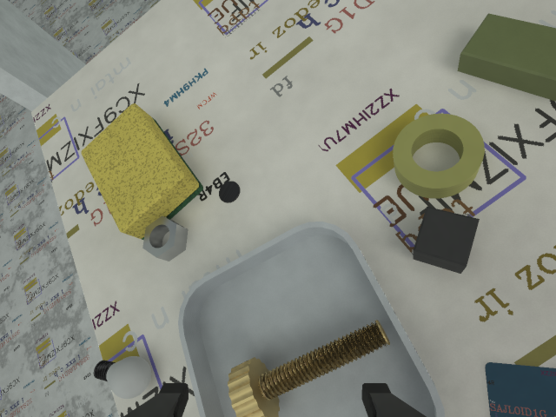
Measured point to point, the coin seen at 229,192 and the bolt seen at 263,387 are 15.6 centimetres apart.
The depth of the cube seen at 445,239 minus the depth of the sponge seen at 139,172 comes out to -10.1 centimetres.
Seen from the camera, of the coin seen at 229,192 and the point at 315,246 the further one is the coin seen at 229,192.
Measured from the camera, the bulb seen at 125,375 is 25.1 centimetres away.
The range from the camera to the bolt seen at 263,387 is 21.3 centimetres.
